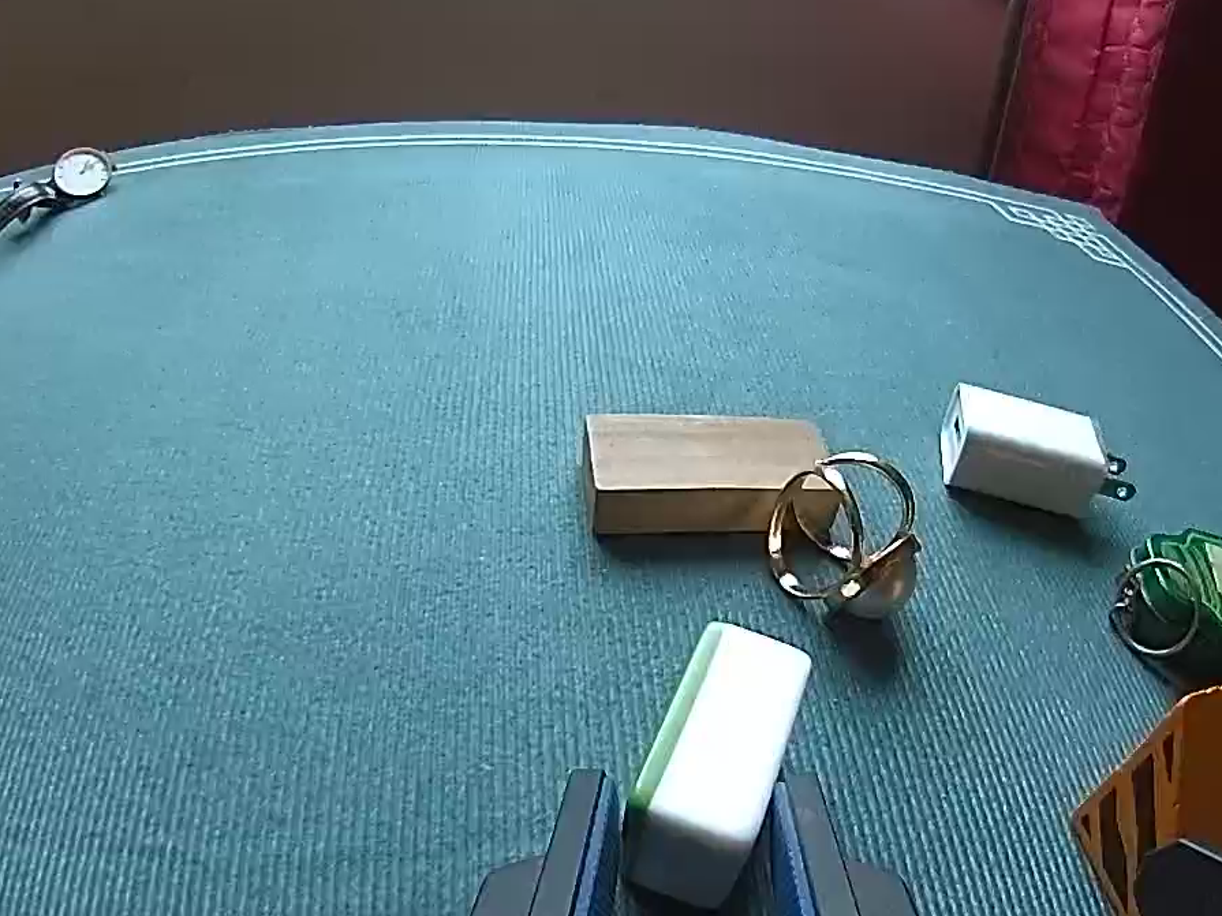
Input: How much is the width of the white block at (x=697, y=806)?
Output: Approx. 1.8 cm
Input: Please identify which of the wooden block at (x=658, y=473) and the white block at (x=697, y=806) is nearest the camera.
Output: The white block
